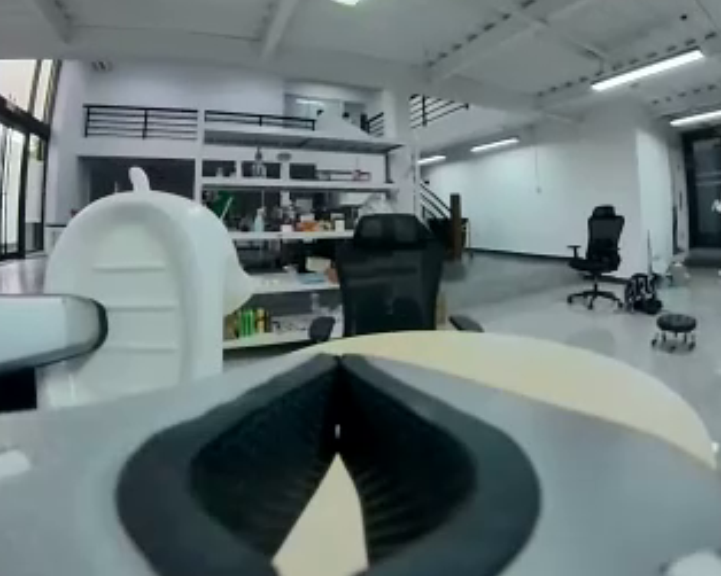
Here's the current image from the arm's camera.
The surface at (x=476, y=5) and the spot seen at (x=143, y=285): which is further from the camera? The surface at (x=476, y=5) is farther.
How far off is the surface at (x=432, y=345) from whoever took this picture? About 1.11 meters.
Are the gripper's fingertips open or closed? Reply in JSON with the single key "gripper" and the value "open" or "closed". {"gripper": "closed"}
How far into the scene is the surface at (x=313, y=40), counting from the camera? 2.68 meters or so.
Which lies at the greater depth: the tabletop seen at (x=588, y=388) or the surface at (x=632, y=53)? That's the surface at (x=632, y=53).
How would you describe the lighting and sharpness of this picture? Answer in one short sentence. The room is brightly lit, but the picture is rather soft and lacks fine detail.
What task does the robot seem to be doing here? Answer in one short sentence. No clear task is under way, as the gripper isn't visibly handling any object.
